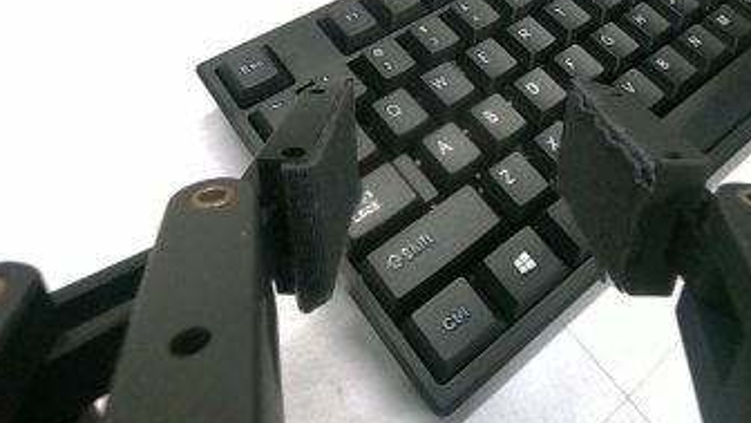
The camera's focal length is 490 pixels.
What's the minimum gripper opening that fits around the key seen at [414, 262]? Use millimetres. Use a full sentence. Answer: The key seen at [414, 262] has a width of 17 mm.
I'm curious how long the key seen at [414, 262] is. Use millimetres. Use a full sentence. Answer: The overall length of the key seen at [414, 262] works out to 38 mm.
Looking at this photo, is the black keyboard seen at [691, 1] or the key seen at [414, 262] farther from where the picture was taken? Use a full sentence. Answer: Between the black keyboard seen at [691, 1] and the key seen at [414, 262], the object deeper in the scene is the black keyboard.
